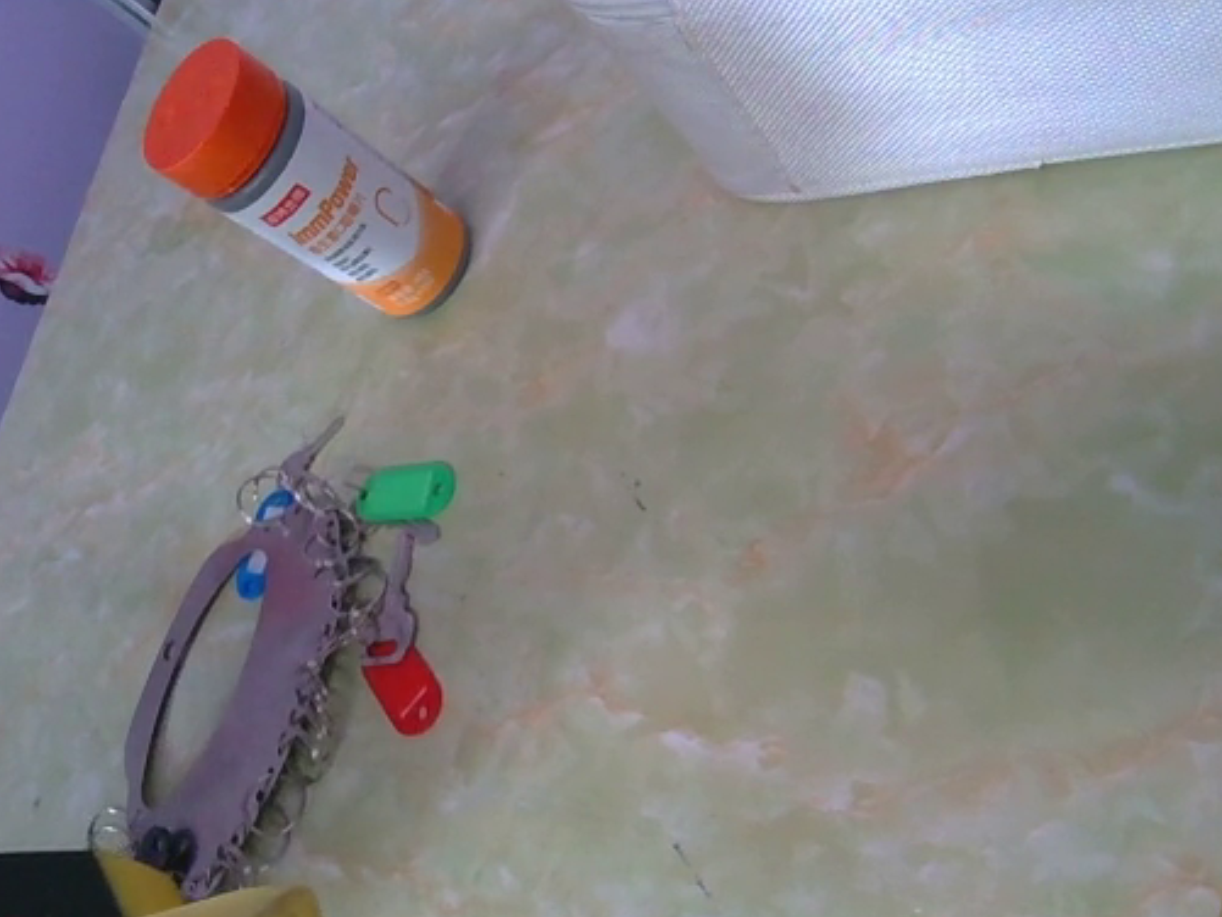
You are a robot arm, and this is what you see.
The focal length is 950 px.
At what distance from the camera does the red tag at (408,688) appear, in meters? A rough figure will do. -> 0.34 m.
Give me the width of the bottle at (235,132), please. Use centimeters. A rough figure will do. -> 5 cm.
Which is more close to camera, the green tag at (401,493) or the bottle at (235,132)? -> The bottle.
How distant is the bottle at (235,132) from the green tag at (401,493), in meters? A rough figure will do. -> 0.13 m.
